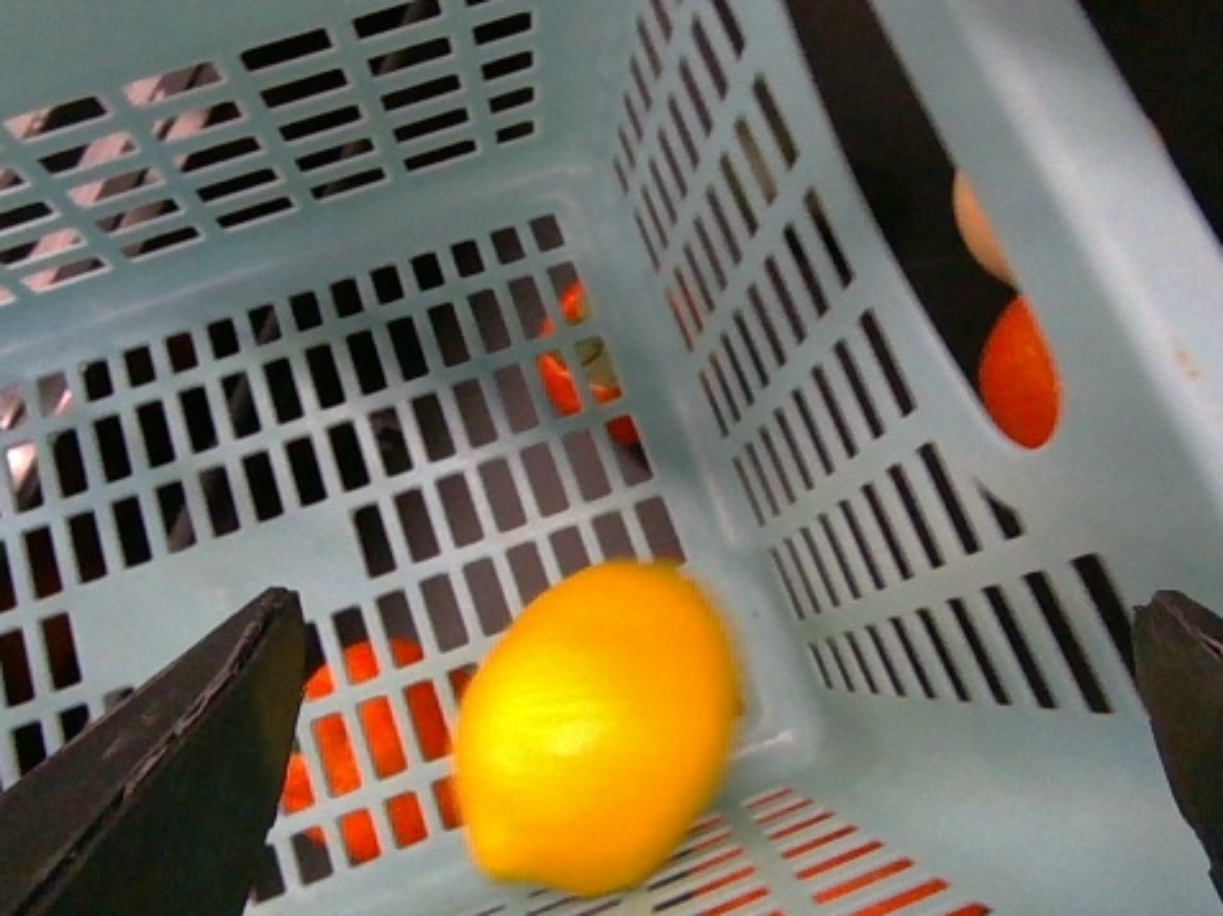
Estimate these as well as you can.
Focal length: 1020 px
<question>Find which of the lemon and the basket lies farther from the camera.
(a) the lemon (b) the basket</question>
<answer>b</answer>
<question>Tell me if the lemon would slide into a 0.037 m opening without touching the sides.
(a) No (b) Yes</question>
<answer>a</answer>
